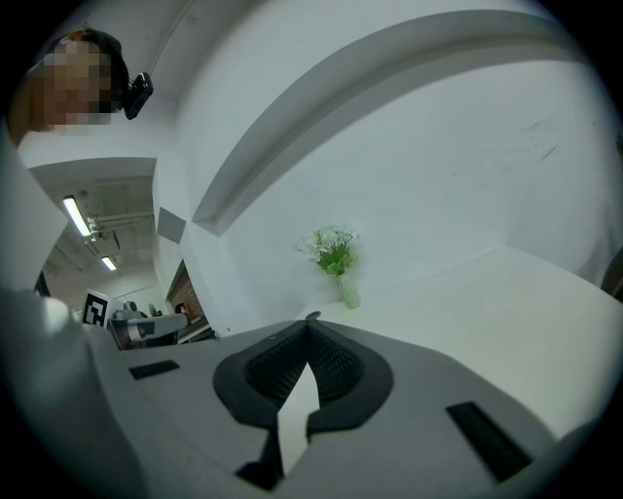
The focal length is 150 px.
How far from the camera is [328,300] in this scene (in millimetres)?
609

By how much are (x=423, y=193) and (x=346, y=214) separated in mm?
262

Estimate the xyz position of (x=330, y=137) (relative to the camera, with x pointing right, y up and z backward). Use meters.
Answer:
(0.071, 0.406, -0.468)

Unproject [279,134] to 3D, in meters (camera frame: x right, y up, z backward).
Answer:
(-0.137, 0.493, -0.544)

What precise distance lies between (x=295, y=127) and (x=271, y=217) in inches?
16.58

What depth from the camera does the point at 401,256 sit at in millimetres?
436

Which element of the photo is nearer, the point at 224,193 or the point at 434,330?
the point at 434,330

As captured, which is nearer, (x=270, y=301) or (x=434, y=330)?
(x=434, y=330)

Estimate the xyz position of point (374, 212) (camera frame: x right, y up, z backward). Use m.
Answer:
(0.207, 0.114, -0.454)

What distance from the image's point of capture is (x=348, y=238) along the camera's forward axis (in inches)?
16.52

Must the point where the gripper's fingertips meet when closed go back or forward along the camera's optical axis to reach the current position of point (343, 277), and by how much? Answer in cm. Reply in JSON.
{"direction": "forward", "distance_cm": 35.9}

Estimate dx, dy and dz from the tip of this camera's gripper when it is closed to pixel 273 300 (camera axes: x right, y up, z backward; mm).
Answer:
(-209, -247, -686)

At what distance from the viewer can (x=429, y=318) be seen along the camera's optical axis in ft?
0.849

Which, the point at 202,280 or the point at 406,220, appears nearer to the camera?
the point at 406,220

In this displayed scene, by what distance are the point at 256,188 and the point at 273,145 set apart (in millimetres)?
224

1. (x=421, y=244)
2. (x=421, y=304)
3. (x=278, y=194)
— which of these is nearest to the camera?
(x=421, y=304)

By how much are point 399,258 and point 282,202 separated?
0.513 m

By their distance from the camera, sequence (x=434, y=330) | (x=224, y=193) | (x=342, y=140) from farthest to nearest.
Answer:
(x=224, y=193), (x=342, y=140), (x=434, y=330)

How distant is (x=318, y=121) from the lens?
18.56 inches

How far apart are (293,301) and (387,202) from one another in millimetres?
606

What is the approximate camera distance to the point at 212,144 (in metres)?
0.572

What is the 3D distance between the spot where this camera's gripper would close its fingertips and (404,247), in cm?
44.7

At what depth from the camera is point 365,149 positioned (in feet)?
1.380

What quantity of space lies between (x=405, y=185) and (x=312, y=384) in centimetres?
57.4

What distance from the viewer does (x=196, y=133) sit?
666 mm

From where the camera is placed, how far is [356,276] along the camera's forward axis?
52.6cm

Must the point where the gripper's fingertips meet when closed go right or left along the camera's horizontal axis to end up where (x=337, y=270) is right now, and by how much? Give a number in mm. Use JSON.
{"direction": "right", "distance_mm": 88}
